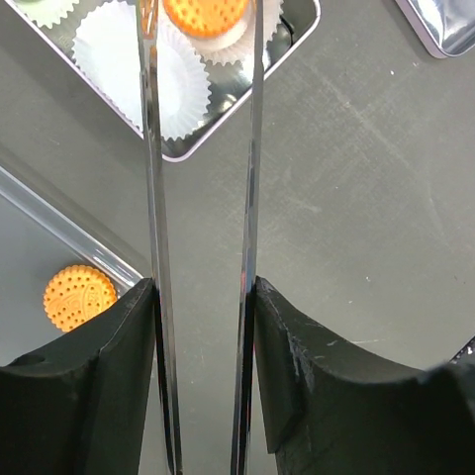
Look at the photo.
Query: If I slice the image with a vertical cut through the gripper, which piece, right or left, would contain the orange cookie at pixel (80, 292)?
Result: Left.
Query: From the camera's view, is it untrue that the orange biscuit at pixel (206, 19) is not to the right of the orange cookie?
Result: Yes.
